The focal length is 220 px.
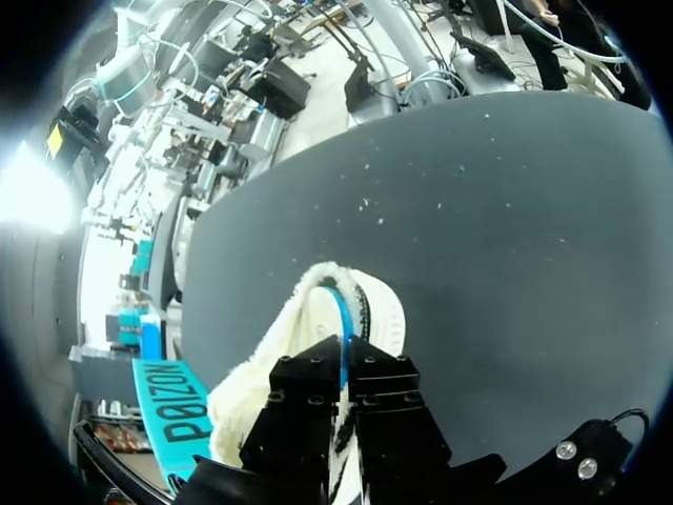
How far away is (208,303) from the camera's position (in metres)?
0.356

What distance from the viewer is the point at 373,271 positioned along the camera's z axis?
173mm

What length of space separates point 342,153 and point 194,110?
7.026 feet

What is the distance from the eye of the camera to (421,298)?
14.7 centimetres

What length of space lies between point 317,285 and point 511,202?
0.146 meters

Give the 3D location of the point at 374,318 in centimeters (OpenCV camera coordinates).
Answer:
(1.8, 3.5, 12.6)

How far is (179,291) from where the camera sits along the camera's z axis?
0.928 meters

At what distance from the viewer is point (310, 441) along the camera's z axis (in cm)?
4.9

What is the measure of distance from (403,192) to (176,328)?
1.317 metres

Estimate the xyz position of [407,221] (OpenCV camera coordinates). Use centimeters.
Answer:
(4.9, -2.9, 16.4)

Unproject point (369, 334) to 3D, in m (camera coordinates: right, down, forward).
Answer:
(0.015, 0.043, 0.121)

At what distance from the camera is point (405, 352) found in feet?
0.476

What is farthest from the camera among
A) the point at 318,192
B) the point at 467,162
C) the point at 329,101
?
the point at 329,101

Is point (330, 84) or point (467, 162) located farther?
point (330, 84)

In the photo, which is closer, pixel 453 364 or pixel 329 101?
pixel 453 364

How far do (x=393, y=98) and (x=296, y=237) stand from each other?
0.877 m

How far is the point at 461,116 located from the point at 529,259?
5.32 inches

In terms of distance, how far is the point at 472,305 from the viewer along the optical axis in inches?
4.91

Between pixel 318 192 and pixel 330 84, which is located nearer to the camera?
pixel 318 192

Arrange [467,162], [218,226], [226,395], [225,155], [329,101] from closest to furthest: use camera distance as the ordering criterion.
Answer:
[226,395], [467,162], [218,226], [329,101], [225,155]

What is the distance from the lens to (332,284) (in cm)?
13.5

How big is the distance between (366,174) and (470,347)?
0.552 feet

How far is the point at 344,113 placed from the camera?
4.474 ft
